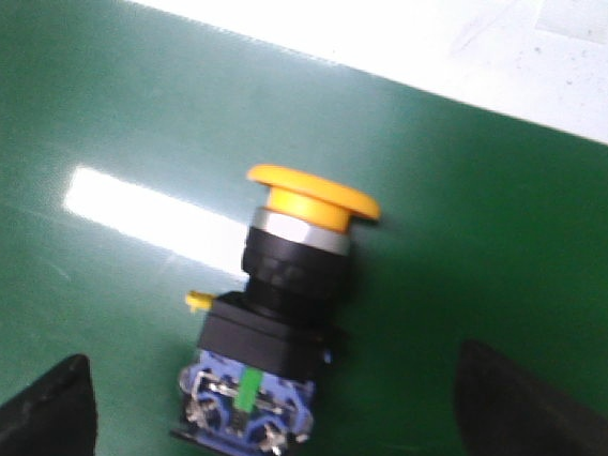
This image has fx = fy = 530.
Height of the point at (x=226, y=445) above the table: 2.8 centimetres
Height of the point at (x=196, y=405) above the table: 2.8 centimetres
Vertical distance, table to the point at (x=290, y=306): 2.8 centimetres
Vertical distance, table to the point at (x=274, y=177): 2.7 centimetres
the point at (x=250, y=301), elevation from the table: 2.7 centimetres
